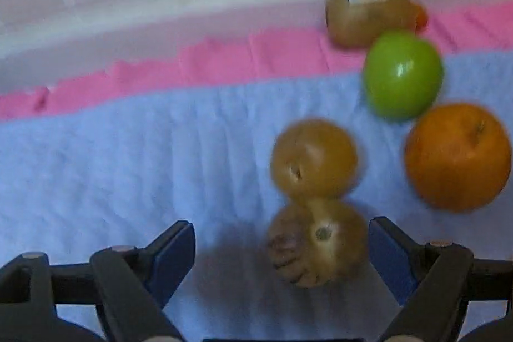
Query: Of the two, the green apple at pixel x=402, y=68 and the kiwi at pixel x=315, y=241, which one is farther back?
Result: green apple
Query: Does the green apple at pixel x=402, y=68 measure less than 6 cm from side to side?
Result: Yes
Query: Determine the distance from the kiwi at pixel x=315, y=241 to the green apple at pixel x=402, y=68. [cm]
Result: 11.0
